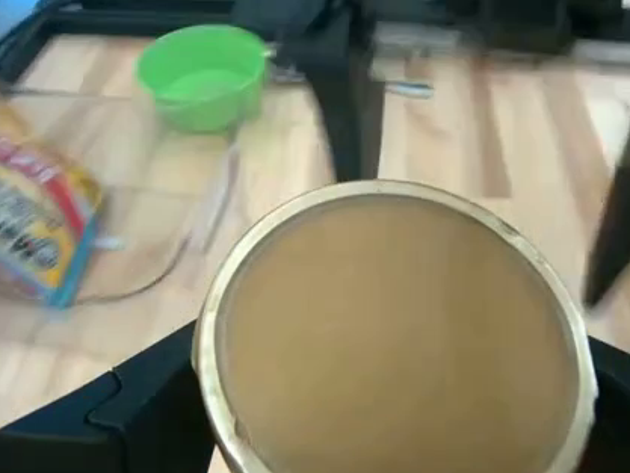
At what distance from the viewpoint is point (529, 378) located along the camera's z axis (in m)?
0.073

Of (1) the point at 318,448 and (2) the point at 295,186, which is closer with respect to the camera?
(1) the point at 318,448

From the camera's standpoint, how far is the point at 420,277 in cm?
8.4

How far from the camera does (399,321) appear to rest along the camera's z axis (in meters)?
0.082

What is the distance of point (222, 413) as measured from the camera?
67mm

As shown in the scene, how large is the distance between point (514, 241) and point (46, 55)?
60.1cm

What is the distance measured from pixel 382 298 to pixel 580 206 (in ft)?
1.233

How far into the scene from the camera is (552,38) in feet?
0.472

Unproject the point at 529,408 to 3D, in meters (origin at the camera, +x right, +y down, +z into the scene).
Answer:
(0.032, 0.025, 0.071)

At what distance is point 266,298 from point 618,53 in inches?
5.49

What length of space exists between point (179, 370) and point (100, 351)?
0.952 feet

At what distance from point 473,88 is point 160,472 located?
49.7 cm

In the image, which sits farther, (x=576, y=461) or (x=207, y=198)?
(x=207, y=198)

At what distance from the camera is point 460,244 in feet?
0.277

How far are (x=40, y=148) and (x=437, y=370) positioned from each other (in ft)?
1.142

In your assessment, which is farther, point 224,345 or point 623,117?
point 623,117

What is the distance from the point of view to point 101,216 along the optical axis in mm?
400

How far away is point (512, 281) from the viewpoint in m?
0.080

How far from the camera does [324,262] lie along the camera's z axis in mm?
84

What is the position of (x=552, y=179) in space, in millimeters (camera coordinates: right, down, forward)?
(204, -49, 413)

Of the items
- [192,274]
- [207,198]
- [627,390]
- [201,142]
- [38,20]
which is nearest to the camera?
[627,390]

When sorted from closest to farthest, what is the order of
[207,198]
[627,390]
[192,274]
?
[627,390]
[192,274]
[207,198]

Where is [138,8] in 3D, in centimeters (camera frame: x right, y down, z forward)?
(-21.0, -27.1, 58.5)
